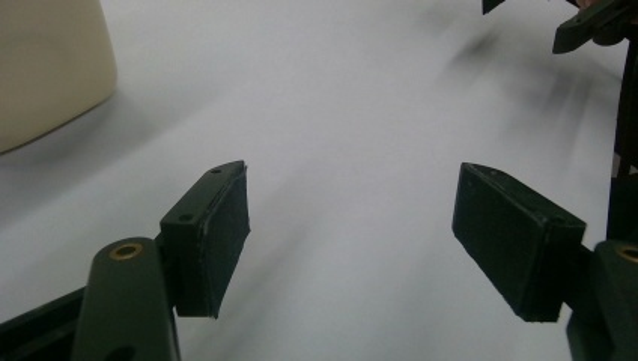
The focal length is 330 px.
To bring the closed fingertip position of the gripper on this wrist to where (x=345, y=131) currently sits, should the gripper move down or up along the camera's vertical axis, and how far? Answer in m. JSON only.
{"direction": "up", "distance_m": 0.039}

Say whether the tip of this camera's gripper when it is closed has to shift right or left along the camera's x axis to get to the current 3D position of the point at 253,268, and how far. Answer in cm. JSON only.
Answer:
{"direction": "left", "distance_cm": 4.0}

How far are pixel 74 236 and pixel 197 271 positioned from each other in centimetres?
10.2

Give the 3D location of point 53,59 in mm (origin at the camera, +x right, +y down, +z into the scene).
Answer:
(-107, -49, 131)

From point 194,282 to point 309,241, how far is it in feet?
0.320

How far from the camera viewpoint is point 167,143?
17.2 centimetres

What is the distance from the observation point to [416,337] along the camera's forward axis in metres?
0.157

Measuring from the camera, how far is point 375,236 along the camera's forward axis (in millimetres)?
179

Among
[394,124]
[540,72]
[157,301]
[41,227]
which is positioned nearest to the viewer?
[157,301]

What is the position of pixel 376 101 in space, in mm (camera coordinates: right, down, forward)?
(42, -57, 236)

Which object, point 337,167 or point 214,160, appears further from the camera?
point 337,167

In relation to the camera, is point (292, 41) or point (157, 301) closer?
point (157, 301)

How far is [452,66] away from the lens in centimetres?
28.6

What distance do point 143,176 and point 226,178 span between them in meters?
0.090

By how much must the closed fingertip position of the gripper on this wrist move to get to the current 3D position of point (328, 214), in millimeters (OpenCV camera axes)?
(-4, 11, 64)

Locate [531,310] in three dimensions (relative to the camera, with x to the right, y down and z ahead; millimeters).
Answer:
(49, 30, 74)

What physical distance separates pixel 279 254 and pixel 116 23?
18.0 cm

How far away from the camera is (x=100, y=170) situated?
0.508 feet

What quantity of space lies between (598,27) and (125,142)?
0.305 m

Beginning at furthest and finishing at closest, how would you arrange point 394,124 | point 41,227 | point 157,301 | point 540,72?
1. point 540,72
2. point 394,124
3. point 41,227
4. point 157,301

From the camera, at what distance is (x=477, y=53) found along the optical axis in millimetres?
309

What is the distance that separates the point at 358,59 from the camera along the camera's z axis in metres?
0.255

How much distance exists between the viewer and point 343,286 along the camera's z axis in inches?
6.28

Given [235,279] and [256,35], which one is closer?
[235,279]

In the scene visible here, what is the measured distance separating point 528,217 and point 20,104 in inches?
7.16

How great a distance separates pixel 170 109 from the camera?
18.4 cm

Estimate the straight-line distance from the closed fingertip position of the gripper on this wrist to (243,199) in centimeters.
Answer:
3.6
